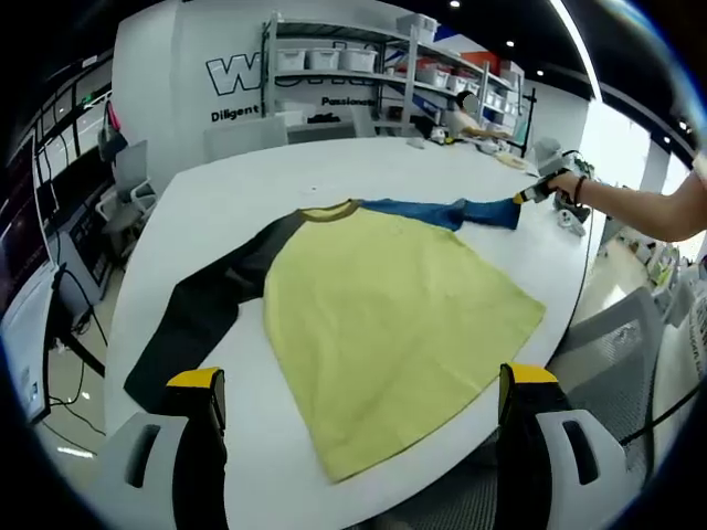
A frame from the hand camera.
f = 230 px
What is the distance between the camera and pixel (376, 343)?
[1] 69.5 cm
[2] 115.7 cm
[3] 25.1 cm
[4] 41.7 cm
[3] 25.1 cm
Check: pixel (487, 254) nearer than 63 cm to camera?
[1] Yes
[2] No
[1] Yes
Give me the range from the camera to pixel (334, 81).
[1] 102.6 cm
[2] 217.7 cm
[2] 217.7 cm
distance pixel (521, 351) and pixel (487, 254)
[1] 34.3 cm
[2] 20.6 cm
[2] 20.6 cm
Depth to pixel (344, 274), please.
[1] 8.2 cm
[2] 33.1 cm
[3] 66.6 cm
[4] 16.5 cm
[2] 33.1 cm
